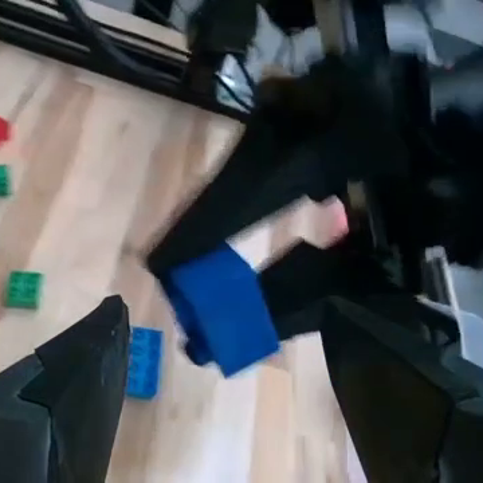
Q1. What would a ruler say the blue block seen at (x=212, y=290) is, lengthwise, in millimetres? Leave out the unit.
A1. 36

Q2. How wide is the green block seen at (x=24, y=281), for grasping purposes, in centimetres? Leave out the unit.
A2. 3.0

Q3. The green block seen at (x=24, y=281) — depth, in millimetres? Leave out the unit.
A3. 421

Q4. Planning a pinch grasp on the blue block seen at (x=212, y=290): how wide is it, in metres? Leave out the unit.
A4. 0.026

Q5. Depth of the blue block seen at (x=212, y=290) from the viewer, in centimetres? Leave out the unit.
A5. 12.5

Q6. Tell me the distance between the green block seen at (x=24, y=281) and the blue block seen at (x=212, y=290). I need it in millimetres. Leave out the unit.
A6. 338

